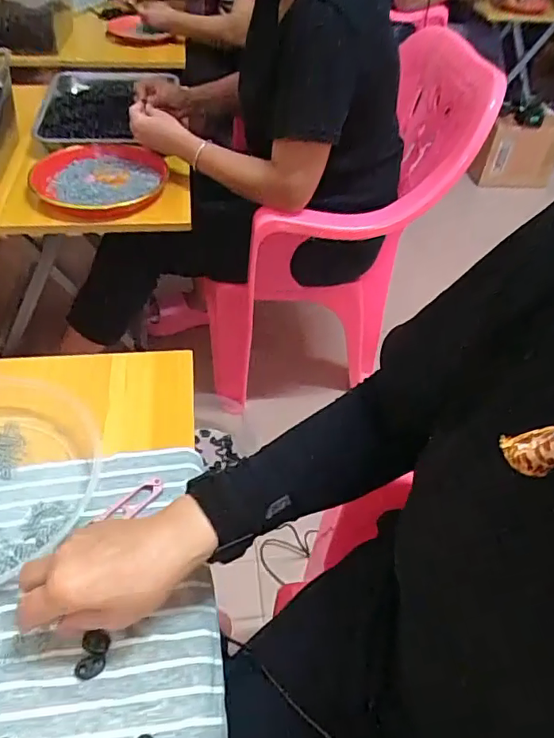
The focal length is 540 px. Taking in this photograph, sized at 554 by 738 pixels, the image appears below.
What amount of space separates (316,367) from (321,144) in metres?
0.606

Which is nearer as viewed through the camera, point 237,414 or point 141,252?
point 141,252

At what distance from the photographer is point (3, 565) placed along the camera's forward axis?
450mm

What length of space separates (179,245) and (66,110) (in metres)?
0.373

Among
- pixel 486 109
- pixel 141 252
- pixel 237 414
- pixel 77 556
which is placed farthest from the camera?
pixel 237 414

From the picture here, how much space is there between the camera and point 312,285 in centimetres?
107.8

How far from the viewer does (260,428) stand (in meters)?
1.246

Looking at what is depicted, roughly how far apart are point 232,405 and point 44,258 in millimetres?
502

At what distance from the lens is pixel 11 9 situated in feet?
4.997

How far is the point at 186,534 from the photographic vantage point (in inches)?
15.33

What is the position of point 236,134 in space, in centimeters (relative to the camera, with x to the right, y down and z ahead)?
(-8.5, -49.5, 113.1)

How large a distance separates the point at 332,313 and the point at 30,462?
772 millimetres

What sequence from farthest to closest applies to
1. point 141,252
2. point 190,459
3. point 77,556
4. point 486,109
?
point 141,252 > point 486,109 > point 190,459 > point 77,556

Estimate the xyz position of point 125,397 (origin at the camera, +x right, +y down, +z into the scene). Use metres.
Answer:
(-0.181, 0.034, 0.638)

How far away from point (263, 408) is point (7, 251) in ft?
2.037

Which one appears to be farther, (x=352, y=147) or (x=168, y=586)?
(x=352, y=147)

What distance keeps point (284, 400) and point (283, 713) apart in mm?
860

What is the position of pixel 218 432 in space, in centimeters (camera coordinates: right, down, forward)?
(-13.2, 14.4, 121.0)

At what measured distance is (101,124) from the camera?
1.038 meters

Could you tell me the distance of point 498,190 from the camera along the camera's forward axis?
6.762 feet

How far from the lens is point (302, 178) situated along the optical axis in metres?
0.863

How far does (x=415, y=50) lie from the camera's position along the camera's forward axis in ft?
3.486

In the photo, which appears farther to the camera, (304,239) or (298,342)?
(298,342)
